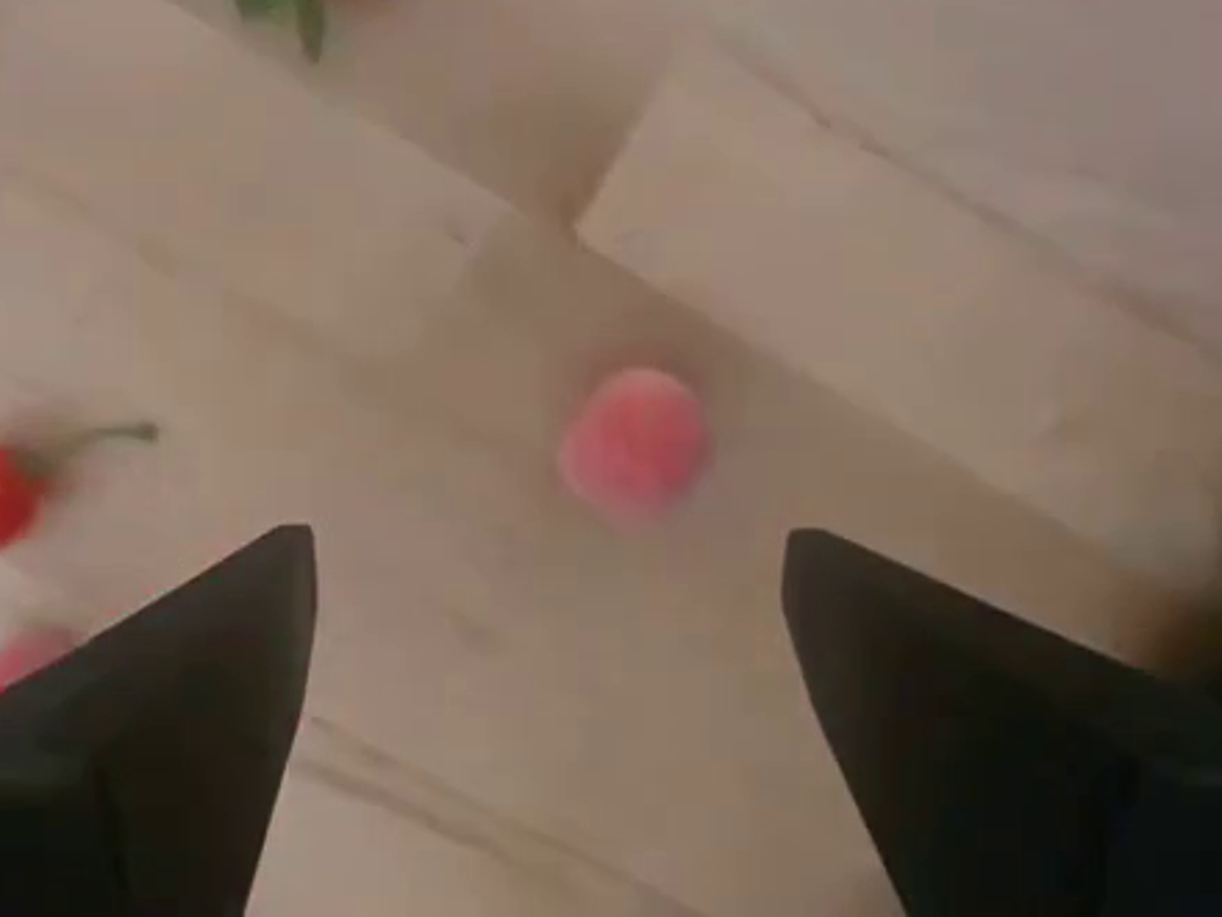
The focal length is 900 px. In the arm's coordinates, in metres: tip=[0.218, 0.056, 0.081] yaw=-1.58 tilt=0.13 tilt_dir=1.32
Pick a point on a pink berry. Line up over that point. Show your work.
Pink berry: pixel (634, 454)
Spot straight below the gripper: (595, 358)
Gap right in the image ≈ 0.009 m
Gap up in the image ≈ -0.018 m
Image right, in the arm's axes = (cos(yaw), sin(yaw)) = (cos(-1.58), sin(-1.58)) = (-0.009, -1.000)
Image up, in the arm's axes = (-sin(yaw), cos(yaw)) = (1.000, -0.009)
Move = gap right × image right + gap up × image up = 0.009 × (-0.009, -1.000) + (-0.018) × (1.000, -0.009) = (-0.018, -0.009) m
Target = tip + move = (0.218, 0.056) + (-0.018, -0.009) = (0.200, 0.047) m
Distance to move = √((-0.018)² + (-0.009)²) = 0.02012 m
Lined up before moving (within 0.02 m)? 0.02012 ≥ 0.02, so no
